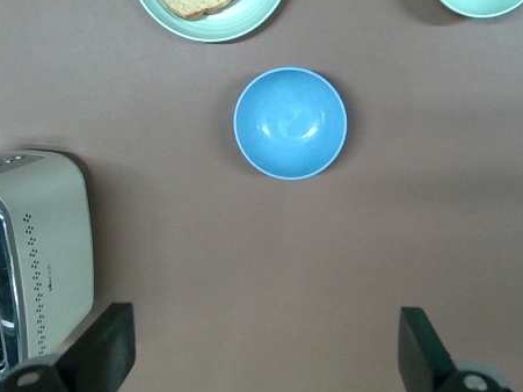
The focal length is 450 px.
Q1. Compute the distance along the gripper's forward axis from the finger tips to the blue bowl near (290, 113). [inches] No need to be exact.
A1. ~17 inches

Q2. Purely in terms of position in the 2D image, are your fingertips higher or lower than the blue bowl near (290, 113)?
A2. lower

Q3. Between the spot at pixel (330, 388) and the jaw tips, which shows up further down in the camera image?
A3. the spot at pixel (330, 388)

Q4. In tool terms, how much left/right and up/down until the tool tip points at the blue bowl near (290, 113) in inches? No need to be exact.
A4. 0 inches right, then 3 inches up

